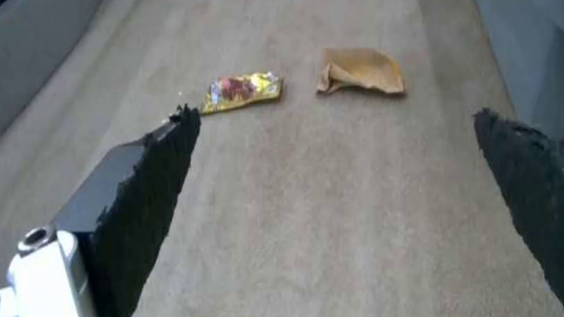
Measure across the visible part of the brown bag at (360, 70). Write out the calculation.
Real span ≈ 15.7 cm
Endpoints: (322, 70), (400, 71)
Span in pixels = √((400 − 322)² + (71 − 70)²) = 78 px
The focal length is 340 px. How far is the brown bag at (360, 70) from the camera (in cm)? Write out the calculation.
Depth = focal length × real span ÷ span in pixels = 340 × 15.7 ÷ 78 = 68.4 cm
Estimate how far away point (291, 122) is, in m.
0.701
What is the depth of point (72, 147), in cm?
81.5
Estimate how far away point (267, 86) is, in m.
0.756
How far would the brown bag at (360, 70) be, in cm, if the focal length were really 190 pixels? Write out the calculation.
Depth = focal length × real span ÷ span in pixels = 190 × 15.7 ÷ 78 = 38.2 cm
